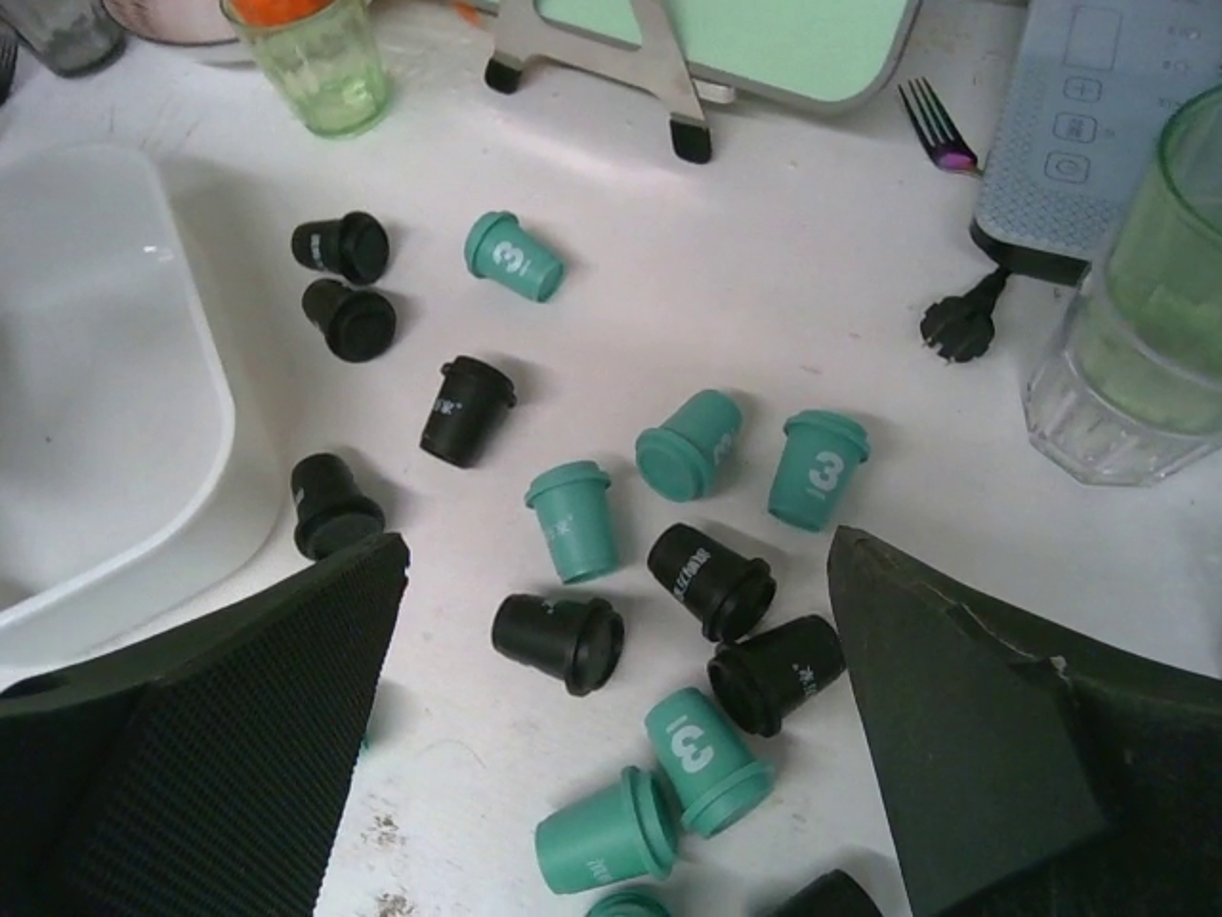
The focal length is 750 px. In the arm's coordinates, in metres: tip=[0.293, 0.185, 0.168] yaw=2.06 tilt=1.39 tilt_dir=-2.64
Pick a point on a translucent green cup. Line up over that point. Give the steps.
Translucent green cup: at (319, 58)
Where the gripper would land: (648, 710)
Offset right in the image ~ -0.164 m
Offset up in the image ~ 0.326 m
Image right, in the arm's axes = (cos(yaw), sin(yaw)) = (cos(2.06), sin(2.06)) = (-0.470, 0.883)
Image up, in the arm's axes = (-sin(yaw), cos(yaw)) = (-0.883, -0.470)
Move = offset right * image right + offset up * image up = -0.164 * (-0.470, 0.883) + 0.326 * (-0.883, -0.470) = (-0.211, -0.298) m
Goal = tip + move = (0.293, 0.185) + (-0.211, -0.298) = (0.082, -0.113) m
Distance to move = sqrt((-0.211)**2 + (-0.298)**2) = 0.365 m
Lined up before the move (within 0.02 m)? 0.365 >= 0.02, so no
